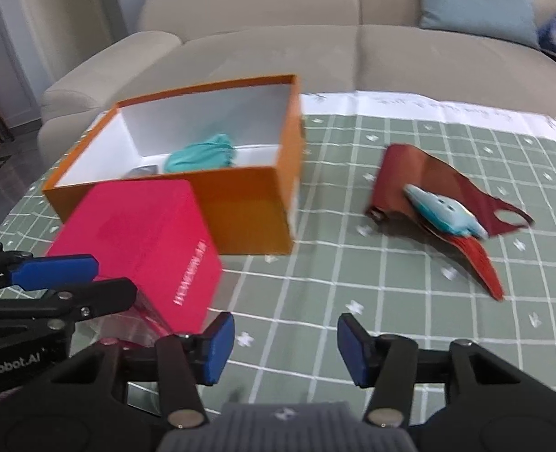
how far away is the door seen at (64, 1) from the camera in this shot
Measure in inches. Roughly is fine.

74in.

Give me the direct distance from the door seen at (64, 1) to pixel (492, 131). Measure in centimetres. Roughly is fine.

Somewhere around 299cm.

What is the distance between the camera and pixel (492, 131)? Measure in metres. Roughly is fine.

Roughly 0.47m from the viewpoint.

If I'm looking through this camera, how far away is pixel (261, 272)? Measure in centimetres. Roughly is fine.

Around 34cm.

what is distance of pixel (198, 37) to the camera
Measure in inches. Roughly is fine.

48in, roughly.

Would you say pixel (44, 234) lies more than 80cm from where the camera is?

no

